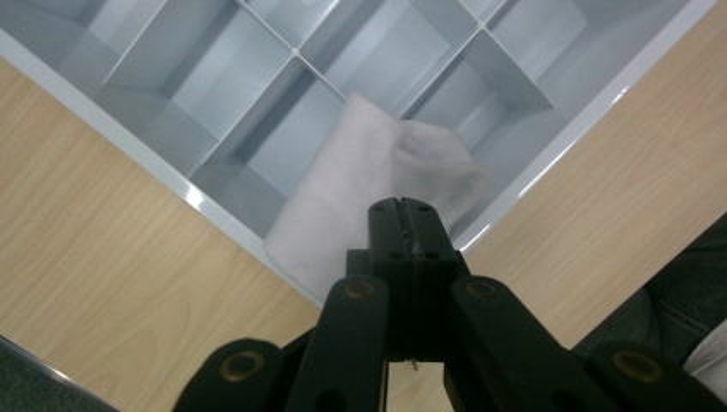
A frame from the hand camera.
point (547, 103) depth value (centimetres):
20
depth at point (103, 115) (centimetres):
16
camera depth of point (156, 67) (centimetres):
21
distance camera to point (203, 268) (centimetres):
26
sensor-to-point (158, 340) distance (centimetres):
27
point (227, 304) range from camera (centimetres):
27
